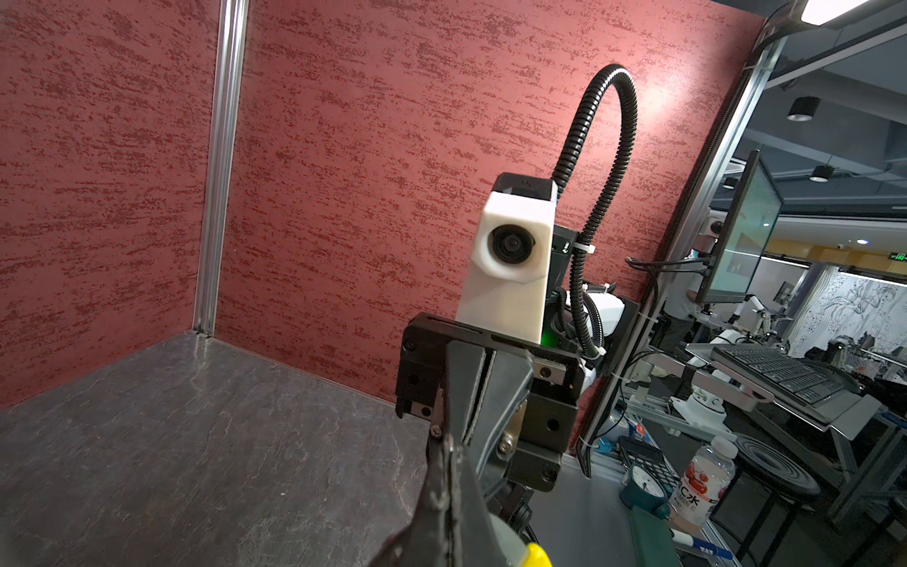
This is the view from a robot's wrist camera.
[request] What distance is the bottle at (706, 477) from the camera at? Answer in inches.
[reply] About 25.5 inches.
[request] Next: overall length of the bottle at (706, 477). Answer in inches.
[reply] About 8.0 inches, I think.
